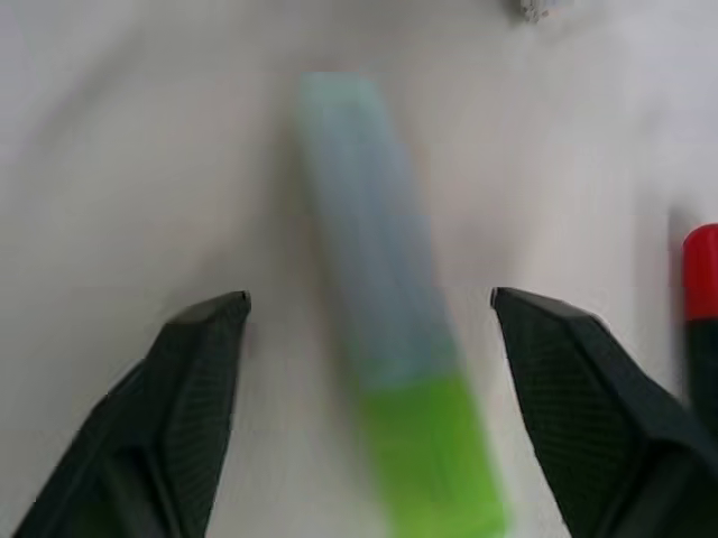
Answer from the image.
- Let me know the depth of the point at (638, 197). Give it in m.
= 0.155
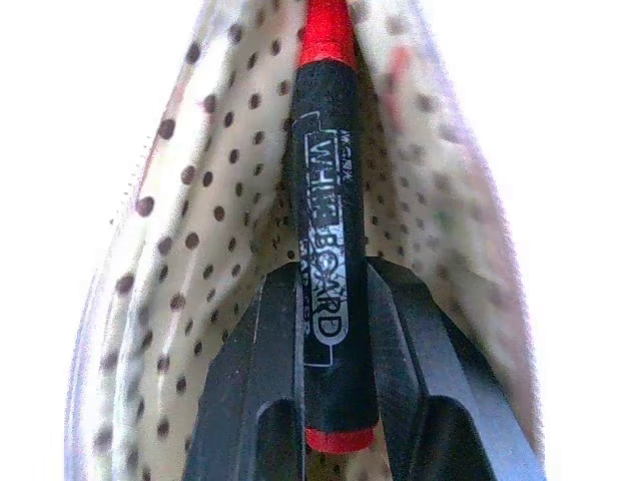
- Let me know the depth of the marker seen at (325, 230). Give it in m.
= 0.090
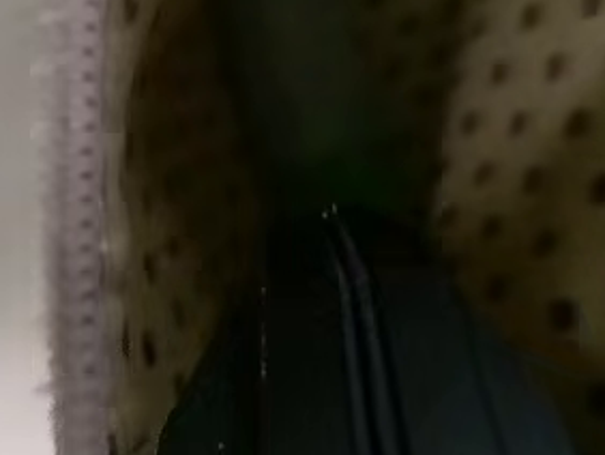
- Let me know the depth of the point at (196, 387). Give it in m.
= 0.067
